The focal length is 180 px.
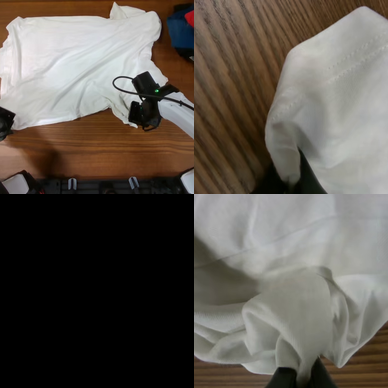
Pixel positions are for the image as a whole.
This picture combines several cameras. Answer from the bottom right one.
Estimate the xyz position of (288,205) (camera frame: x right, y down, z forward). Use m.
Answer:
(-0.001, -0.035, 0.073)

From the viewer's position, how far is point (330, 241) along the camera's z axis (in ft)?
0.251

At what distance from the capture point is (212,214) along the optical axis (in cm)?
8.1

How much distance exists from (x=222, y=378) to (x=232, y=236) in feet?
0.412

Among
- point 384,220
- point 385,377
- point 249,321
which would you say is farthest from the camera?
point 385,377

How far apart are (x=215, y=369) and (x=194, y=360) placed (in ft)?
0.058

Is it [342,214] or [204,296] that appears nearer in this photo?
[342,214]

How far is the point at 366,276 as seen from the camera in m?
0.078

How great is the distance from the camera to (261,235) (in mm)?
80

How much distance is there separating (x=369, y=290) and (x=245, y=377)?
12.1 cm

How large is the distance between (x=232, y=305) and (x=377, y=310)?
0.245 ft

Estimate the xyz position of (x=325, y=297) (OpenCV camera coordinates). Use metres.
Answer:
(0.016, 0.003, 0.084)

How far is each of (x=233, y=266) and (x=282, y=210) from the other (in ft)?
0.124

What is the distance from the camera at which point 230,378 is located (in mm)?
152

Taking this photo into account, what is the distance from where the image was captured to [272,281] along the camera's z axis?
0.092 metres

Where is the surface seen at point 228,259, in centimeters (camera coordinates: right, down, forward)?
(-3.1, -1.6, 9.2)

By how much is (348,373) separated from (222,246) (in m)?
0.109

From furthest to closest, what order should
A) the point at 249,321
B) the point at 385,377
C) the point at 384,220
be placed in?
1. the point at 385,377
2. the point at 249,321
3. the point at 384,220

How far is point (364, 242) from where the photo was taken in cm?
7.2

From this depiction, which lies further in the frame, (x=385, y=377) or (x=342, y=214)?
(x=385, y=377)

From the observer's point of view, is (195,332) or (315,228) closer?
(315,228)

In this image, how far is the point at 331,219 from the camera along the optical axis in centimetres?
7.1

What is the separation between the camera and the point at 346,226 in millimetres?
72
